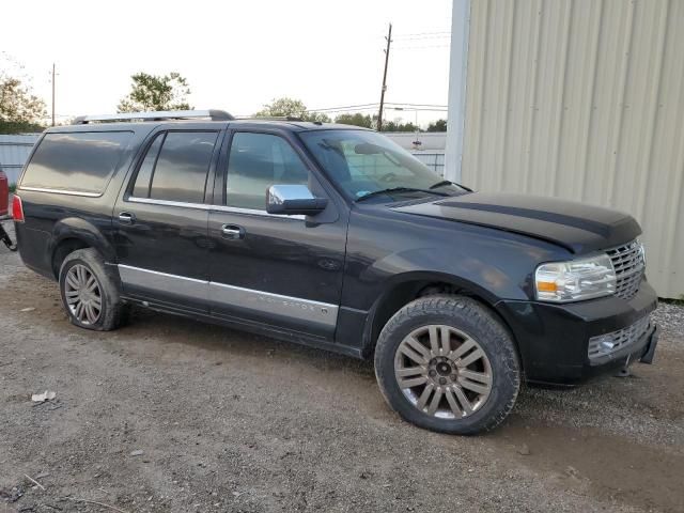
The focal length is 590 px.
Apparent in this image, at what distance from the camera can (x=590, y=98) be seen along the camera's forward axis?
6.46 meters

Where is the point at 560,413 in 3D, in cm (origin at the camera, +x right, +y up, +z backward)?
(140, -100, -379)

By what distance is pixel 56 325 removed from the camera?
5.52 m

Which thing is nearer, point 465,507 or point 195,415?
point 465,507

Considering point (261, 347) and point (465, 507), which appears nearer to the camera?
point (465, 507)

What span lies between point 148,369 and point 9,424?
1050 millimetres

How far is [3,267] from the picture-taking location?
8.09 meters

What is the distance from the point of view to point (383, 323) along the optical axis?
376 cm

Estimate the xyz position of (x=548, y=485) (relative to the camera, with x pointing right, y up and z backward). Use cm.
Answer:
(103, -114, -296)

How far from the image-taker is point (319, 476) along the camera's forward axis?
3.02m

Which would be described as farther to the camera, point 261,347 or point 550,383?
point 261,347

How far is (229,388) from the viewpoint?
4090mm

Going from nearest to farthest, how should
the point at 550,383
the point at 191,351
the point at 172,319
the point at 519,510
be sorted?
the point at 519,510 → the point at 550,383 → the point at 191,351 → the point at 172,319

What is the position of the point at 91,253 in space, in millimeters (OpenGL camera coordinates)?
(-2151, 23, -5090)

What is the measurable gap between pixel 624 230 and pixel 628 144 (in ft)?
10.7

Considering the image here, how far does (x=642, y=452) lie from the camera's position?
130 inches

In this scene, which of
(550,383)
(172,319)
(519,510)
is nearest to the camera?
(519,510)

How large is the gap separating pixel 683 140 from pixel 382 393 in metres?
4.47

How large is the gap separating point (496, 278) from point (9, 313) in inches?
196

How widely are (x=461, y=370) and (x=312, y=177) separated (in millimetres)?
1550

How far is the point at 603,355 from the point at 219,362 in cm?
274

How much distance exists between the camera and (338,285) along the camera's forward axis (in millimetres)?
3766

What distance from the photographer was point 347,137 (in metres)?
4.45
